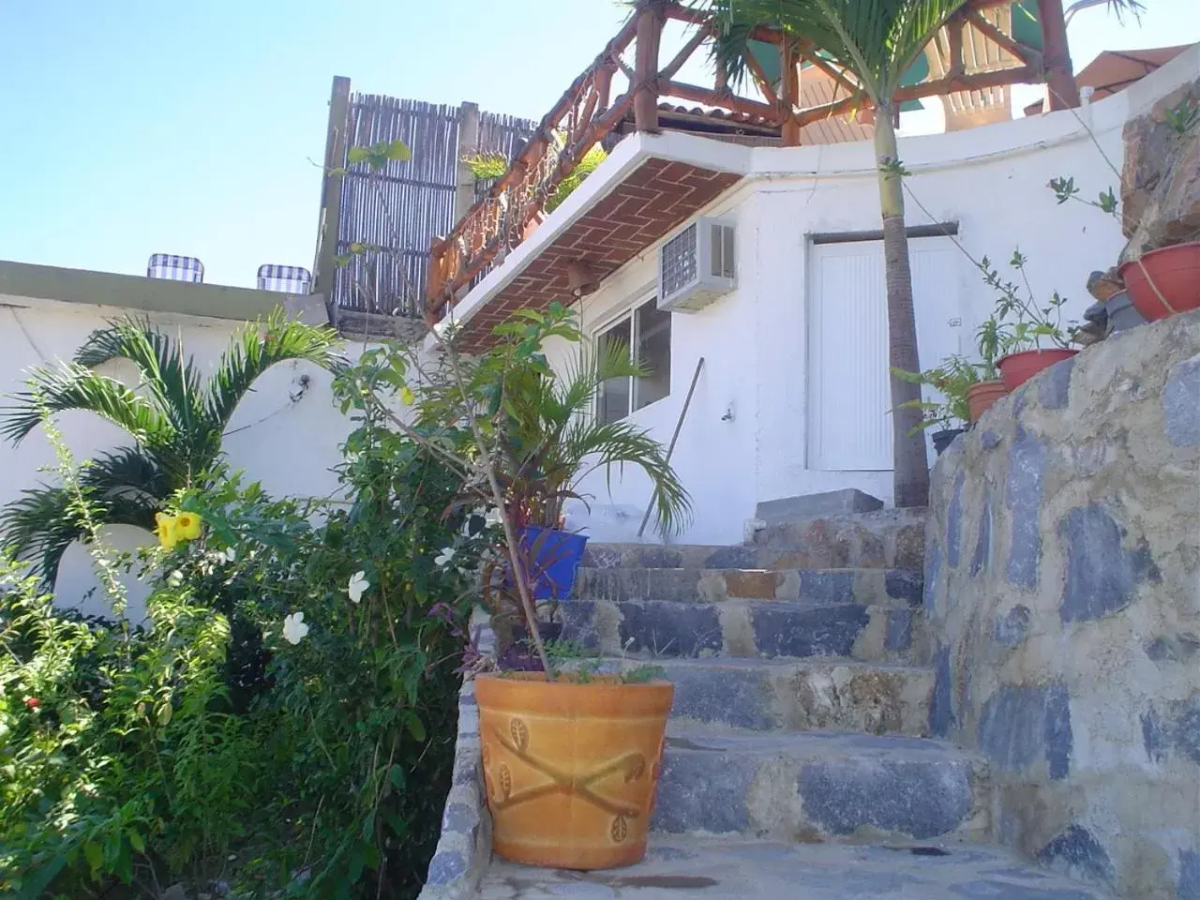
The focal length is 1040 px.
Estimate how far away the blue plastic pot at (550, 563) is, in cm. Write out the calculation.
Edge pixels: (553, 528), (553, 600)
Physical size ≈ 27.5 cm
Apparent size = 600 − 528 = 72 px
Distance from the camera = focal length × physical size ÷ apparent size = 1040 × 27.5 ÷ 72 = 397.2 cm
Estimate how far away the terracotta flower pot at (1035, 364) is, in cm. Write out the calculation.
Edge pixels: (1006, 389), (1075, 349)
Physical size ≈ 27.5 cm
Apparent size = √((1075 − 1006)² + (389 − 349)²) = 80 px
Distance from the camera = focal length × physical size ÷ apparent size = 1040 × 27.5 ÷ 80 = 357.5 cm
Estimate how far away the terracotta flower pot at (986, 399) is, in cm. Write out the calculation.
Edge pixels: (968, 418), (1005, 384)
Physical size ≈ 19.0 cm
Apparent size = √((1005 − 968)² + (418 − 384)²) = 50 px
Distance from the camera = focal length × physical size ÷ apparent size = 1040 × 19.0 ÷ 50 = 395.2 cm
